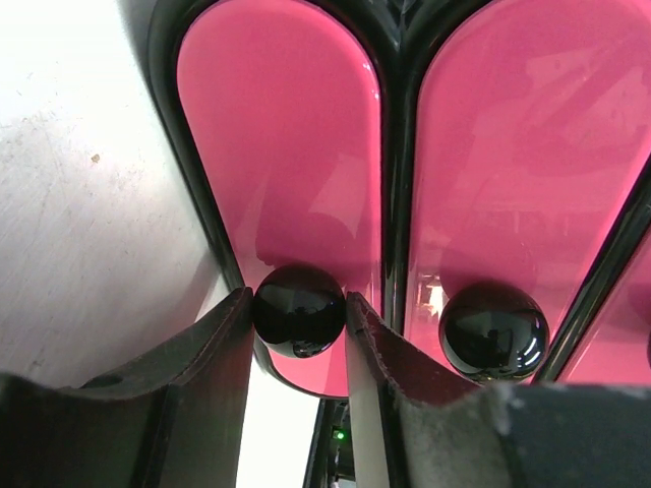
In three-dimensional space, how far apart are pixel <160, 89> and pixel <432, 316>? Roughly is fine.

Approximately 11cm

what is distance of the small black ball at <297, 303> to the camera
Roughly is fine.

Approximately 13cm

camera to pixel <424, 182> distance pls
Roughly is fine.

Approximately 11cm

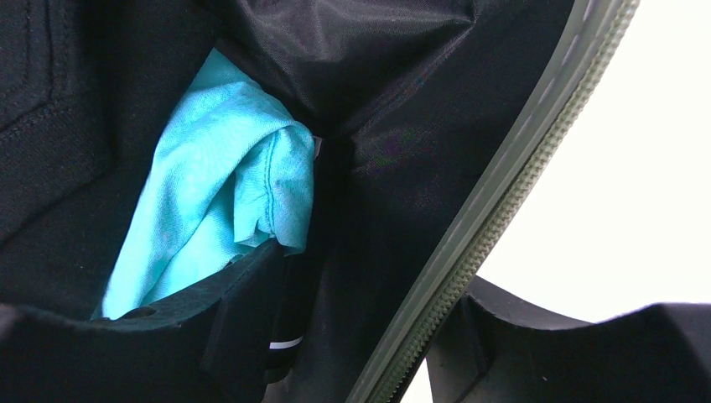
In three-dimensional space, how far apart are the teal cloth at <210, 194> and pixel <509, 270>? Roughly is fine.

Approximately 16cm

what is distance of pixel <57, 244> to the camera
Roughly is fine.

Approximately 13cm

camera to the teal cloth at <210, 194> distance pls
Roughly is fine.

Approximately 13cm

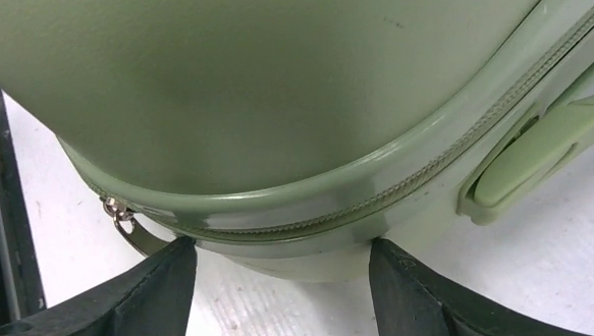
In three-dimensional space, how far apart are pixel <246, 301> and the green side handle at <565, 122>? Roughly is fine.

Approximately 17cm

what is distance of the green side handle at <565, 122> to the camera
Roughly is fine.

Approximately 15cm

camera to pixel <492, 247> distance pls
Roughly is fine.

Approximately 22cm

